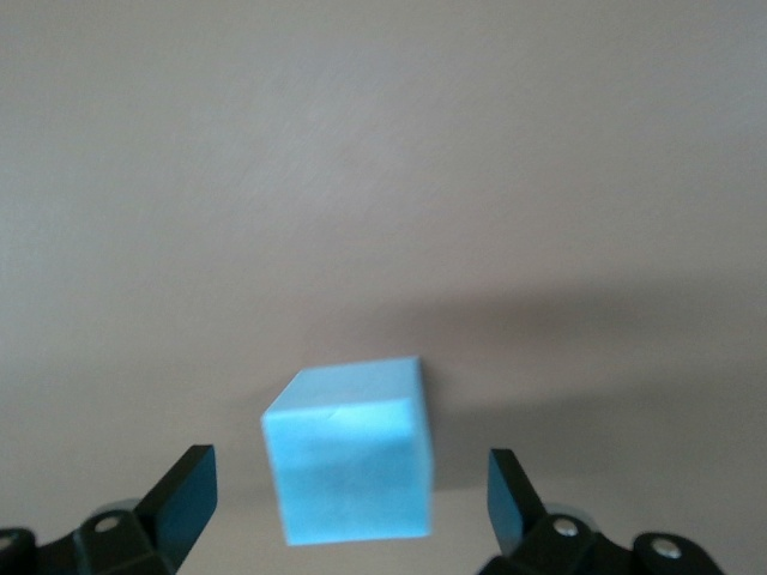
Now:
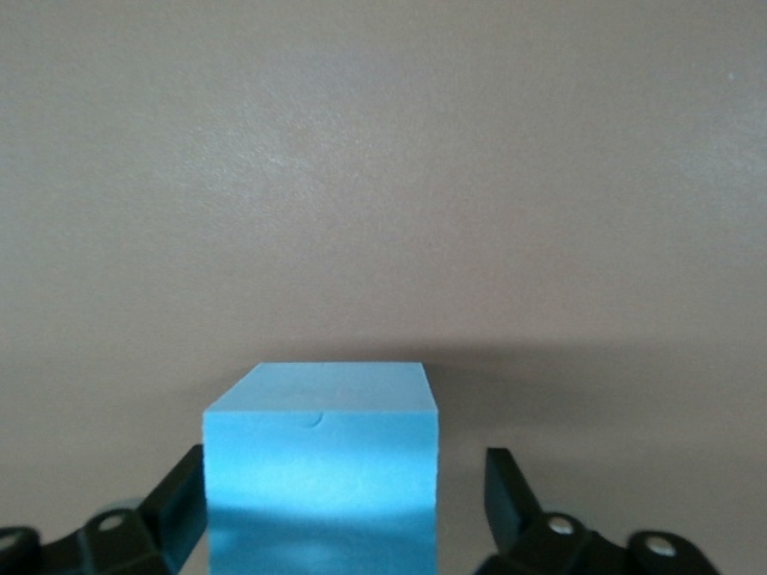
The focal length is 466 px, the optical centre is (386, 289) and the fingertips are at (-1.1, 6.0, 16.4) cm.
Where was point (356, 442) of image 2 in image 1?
[358, 429]
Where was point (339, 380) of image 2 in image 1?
[351, 380]
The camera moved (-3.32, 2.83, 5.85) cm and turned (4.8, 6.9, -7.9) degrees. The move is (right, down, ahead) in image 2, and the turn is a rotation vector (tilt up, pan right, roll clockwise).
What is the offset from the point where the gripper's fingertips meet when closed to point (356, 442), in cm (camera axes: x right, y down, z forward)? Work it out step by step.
Match in image 1: (358, 429)
Lens distortion: small
With the camera's turn undone = (358, 429) rotated by (-4.8, -6.9, 7.9) degrees = (277, 466)
Parallax in x = 277 - 356 = -79 px
Pixels from centre = 277 - 386 = -109 px
Depth = (focal length * move right - pixels from centre * move ahead) / parallax = (466 * (-3.32) - (-109) * 5.85) / (-79) = (-1547.12 - (-637.65)) / (-79) = -909.47 / (-79) = 11.5 cm
Right of the camera = (x - centre x) * depth / focal length = (356 - 386) * 11.5 / 466 = -0.7 cm
Down from the camera = (y - centre y) * depth / focal length = (442 - 289) * 11.5 / 466 = 3.8 cm
From the fingertips = (right, down, depth) - fingertips = (-0.7, 3.8, 11.5) - (-1.1, 6.0, 16.4) = (0.4, -2.2, -4.9) cm
Would the fingertips close on that exact spot? no
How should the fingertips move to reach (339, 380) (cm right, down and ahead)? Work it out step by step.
Match in image 1: (351, 380)
Lens distortion: small
With the camera's turn undone = (351, 380) rotated by (-4.8, -6.9, 7.9) degrees = (277, 413)
Parallax in x = 277 - 339 = -62 px
Pixels from centre = 277 - 386 = -109 px
Depth = (focal length * move right - pixels from centre * move ahead) / parallax = (466 * (-3.32) - (-109) * 5.85) / (-62) = (-1547.12 - (-637.65)) / (-62) = -909.47 / (-62) = 14.7 cm
Right of the camera = (x - centre x) * depth / focal length = (339 - 386) * 14.7 / 466 = -1.5 cm
Down from the camera = (y - centre y) * depth / focal length = (380 - 289) * 14.7 / 466 = 2.9 cm
From the fingertips = (right, down, depth) - fingertips = (-1.5, 2.9, 14.7) - (-1.1, 6.0, 16.4) = (-0.4, -3.1, -1.7) cm
Would the fingertips close on that exact spot? no
